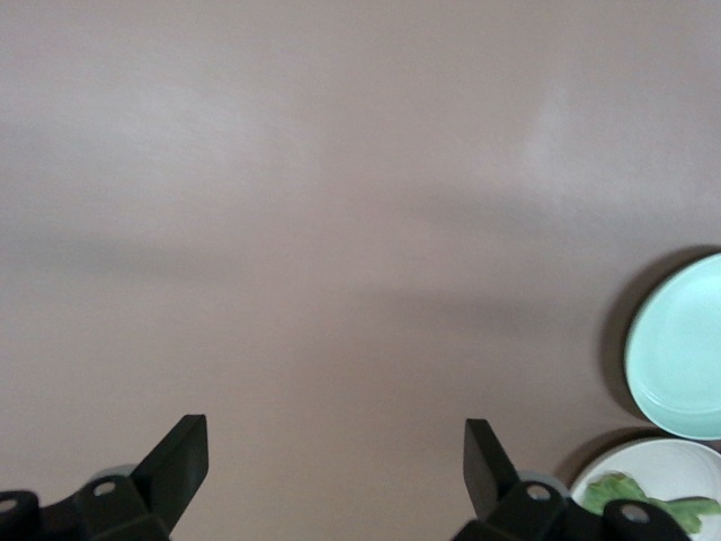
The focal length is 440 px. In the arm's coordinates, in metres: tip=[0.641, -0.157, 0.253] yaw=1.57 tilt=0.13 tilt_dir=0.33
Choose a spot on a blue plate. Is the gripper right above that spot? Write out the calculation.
Blue plate: pixel (674, 335)
Where the gripper would land: (341, 285)
Offset right in the image: about 0.328 m
Offset up in the image: about -0.061 m
Image right, in the arm's axes = (cos(yaw), sin(yaw)) = (cos(1.57), sin(1.57)) = (0.001, 1.000)
Image up, in the arm's axes = (-sin(yaw), cos(yaw)) = (-1.000, 0.001)
Move = offset right * image right + offset up * image up = 0.328 * (0.001, 1.000) + (-0.061) * (-1.000, 0.001) = (0.061, 0.328) m
New position = tip + move = (0.641, -0.157) + (0.061, 0.328) = (0.702, 0.171) m
Length of the move = sqrt(0.061^2 + 0.328^2) = 0.334 m
Lined up (within 0.02 m)? 0.334 >= 0.02, so no
